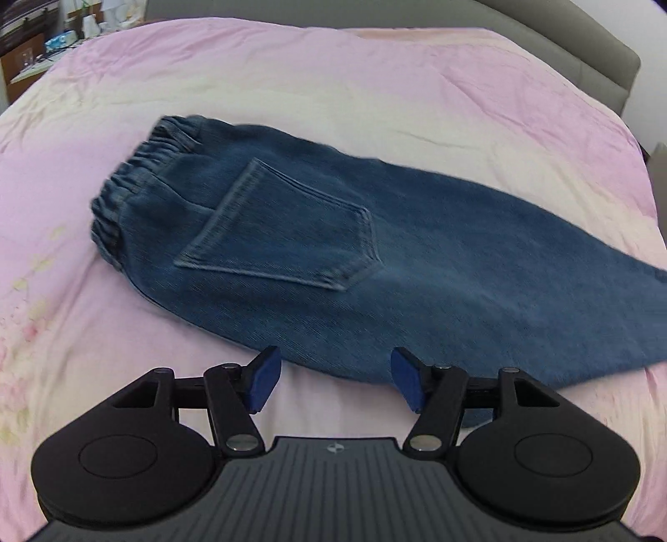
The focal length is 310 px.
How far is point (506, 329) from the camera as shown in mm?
223

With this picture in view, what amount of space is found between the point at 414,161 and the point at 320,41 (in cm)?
40.9

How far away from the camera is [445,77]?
0.53 meters

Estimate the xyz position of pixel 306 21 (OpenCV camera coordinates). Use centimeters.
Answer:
(-8.5, -77.3, 68.7)

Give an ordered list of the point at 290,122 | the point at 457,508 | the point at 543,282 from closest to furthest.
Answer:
the point at 457,508
the point at 543,282
the point at 290,122

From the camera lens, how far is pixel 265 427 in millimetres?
164

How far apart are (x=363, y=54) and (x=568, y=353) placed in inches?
24.39

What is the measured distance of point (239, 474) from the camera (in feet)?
0.17

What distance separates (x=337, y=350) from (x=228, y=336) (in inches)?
2.81

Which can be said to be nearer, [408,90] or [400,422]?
[400,422]

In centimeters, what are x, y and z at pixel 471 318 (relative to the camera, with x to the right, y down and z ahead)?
(10.6, 3.1, 22.1)

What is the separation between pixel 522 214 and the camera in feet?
1.02

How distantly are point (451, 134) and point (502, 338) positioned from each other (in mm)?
334

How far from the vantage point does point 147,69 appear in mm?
381

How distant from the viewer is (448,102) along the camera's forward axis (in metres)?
0.47

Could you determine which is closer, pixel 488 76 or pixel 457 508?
pixel 457 508

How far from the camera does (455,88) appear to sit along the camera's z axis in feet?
1.68

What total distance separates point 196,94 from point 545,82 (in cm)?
81.0

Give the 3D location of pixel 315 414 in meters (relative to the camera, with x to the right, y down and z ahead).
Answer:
(-0.011, 0.082, 0.173)

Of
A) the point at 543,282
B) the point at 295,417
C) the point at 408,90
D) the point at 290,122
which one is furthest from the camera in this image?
the point at 408,90

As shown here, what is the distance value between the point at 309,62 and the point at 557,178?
1.618 feet

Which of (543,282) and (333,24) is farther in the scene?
(333,24)

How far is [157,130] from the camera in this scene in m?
0.22
